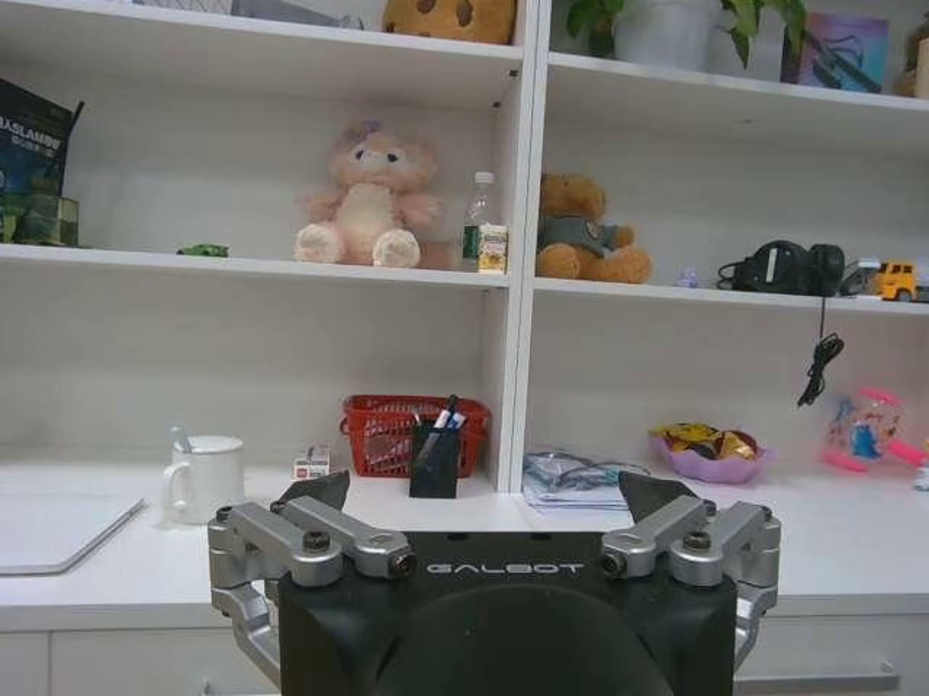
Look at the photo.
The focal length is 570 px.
the white mug located at (205, 476) aperture needed: 95mm
the tiny green toy car located at (205, 251) or the silver laptop located at (58, 529) nearer camera: The silver laptop
camera-to-black holder located at (433, 454) distance: 861mm
the white mug located at (205, 476) depth value: 710mm
